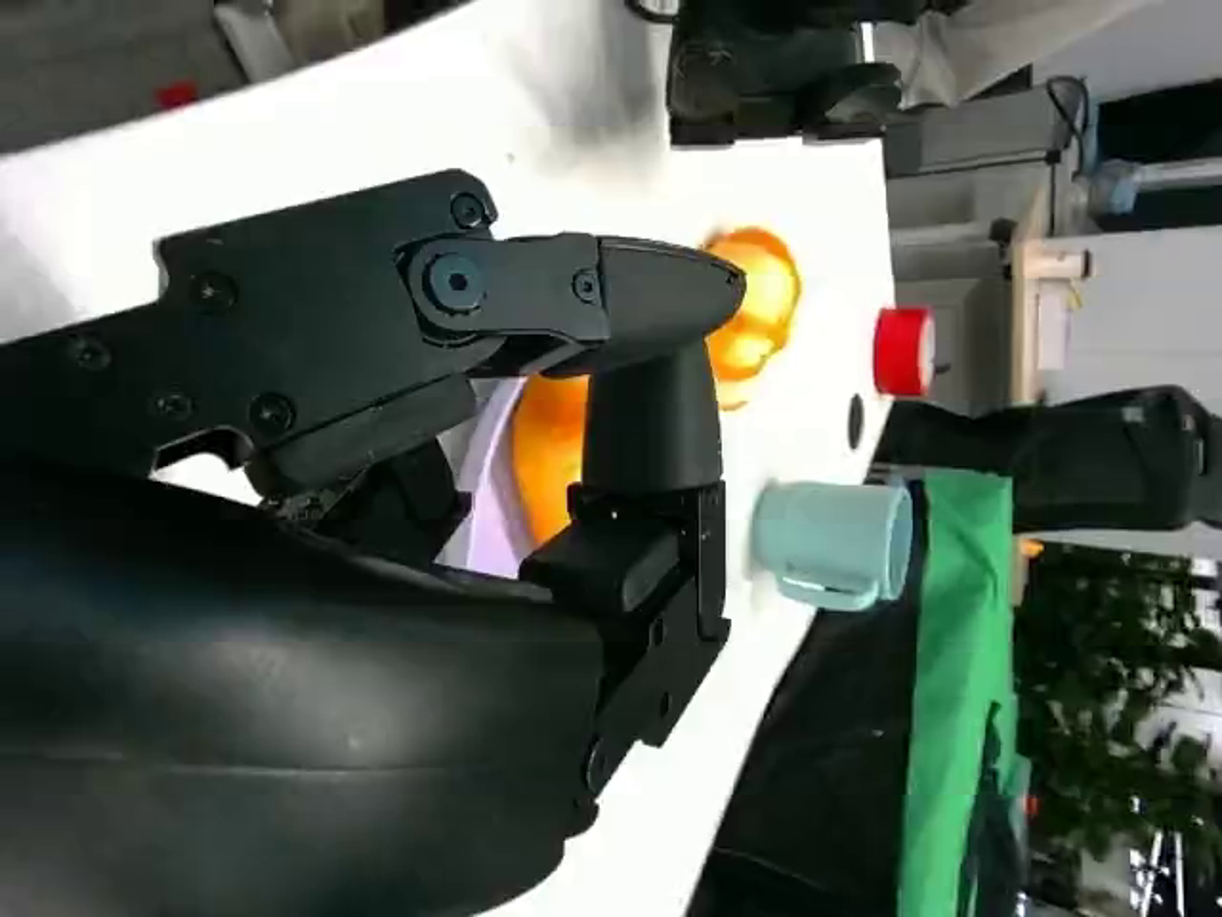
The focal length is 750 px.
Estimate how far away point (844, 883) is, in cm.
80.6
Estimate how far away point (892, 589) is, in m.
0.517
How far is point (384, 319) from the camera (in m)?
0.076
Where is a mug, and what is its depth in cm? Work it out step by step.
Location: (831, 541)
Edges: (750, 543), (909, 550)
Size in the image = √((909 − 750)² + (550 − 543)²) = 159 px
Real size ≈ 11.3 cm
Depth = focal length × real size / size in the image = 750 × 11.3 / 159 = 53.3 cm
